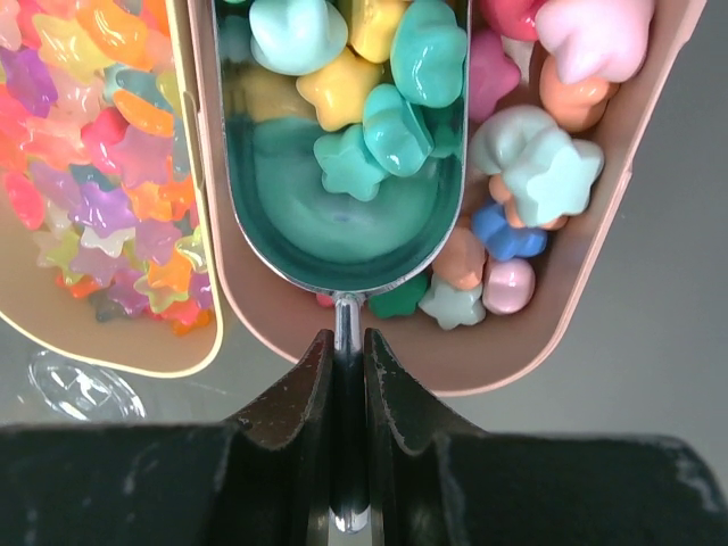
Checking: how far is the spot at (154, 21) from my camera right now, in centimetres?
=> 12.0 cm
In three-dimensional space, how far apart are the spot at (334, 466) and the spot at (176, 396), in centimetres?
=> 17.8 cm
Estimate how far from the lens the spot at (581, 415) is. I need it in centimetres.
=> 19.5 cm
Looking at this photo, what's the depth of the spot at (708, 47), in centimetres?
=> 11.5 cm
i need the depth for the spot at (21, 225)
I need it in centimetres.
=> 16.7 cm
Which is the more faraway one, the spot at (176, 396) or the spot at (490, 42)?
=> the spot at (176, 396)
